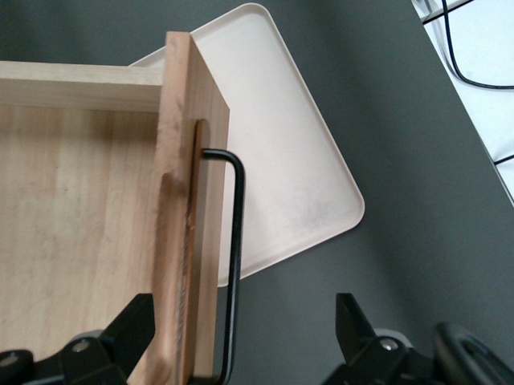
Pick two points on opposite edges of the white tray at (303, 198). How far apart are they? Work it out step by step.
True size ~ 38.5 cm
Edge pixels: (203, 25), (307, 248)
Size in the image = sqrt((307 - 203)**2 + (248 - 25)**2) = 246 px
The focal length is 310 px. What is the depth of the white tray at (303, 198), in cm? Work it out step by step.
Distance from the camera = focal length * true size / size in the image = 310 * 38.5 / 246 = 48.5 cm
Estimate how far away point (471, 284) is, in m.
0.43
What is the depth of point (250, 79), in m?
0.48
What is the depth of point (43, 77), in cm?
21.9
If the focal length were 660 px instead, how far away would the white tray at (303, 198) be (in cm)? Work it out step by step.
Distance from the camera = focal length * true size / size in the image = 660 * 38.5 / 246 = 103.3 cm
